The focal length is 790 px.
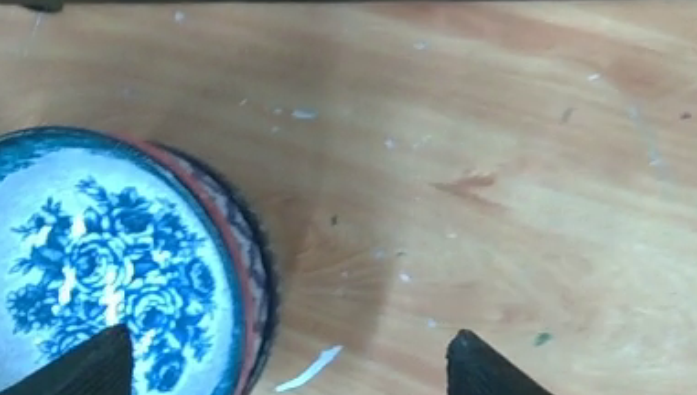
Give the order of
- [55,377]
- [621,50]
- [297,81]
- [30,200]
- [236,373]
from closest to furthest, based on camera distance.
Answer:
1. [55,377]
2. [236,373]
3. [30,200]
4. [621,50]
5. [297,81]

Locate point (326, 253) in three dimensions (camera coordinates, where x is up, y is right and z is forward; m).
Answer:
(-0.023, -0.009, 0.327)

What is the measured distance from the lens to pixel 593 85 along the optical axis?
1.011 ft

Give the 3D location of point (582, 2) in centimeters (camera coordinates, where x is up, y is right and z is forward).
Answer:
(7.4, 9.0, 31.0)

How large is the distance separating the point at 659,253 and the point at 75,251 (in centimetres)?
22.0

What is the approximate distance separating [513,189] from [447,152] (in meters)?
0.030

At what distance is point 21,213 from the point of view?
0.276 metres

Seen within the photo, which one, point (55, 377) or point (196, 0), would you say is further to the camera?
point (196, 0)

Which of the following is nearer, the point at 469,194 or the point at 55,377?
the point at 55,377

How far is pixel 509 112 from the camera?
1.030 ft

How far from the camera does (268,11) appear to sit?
13.14 inches

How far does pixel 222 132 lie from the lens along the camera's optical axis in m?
0.337

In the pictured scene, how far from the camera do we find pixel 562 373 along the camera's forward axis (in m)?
0.308

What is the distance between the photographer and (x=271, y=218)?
0.331 metres

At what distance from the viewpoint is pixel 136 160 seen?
0.782 ft

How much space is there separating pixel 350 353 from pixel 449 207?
7.3cm

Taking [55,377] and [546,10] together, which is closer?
[55,377]

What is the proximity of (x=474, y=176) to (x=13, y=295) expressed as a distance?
18.2 centimetres

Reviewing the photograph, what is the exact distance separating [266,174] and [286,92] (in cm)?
3.5

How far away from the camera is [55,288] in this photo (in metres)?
0.290

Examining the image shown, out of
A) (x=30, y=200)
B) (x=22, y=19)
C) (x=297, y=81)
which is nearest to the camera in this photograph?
(x=30, y=200)

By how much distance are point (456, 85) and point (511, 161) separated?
3.8 cm

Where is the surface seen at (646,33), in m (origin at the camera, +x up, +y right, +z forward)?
(0.062, 0.112, 0.305)
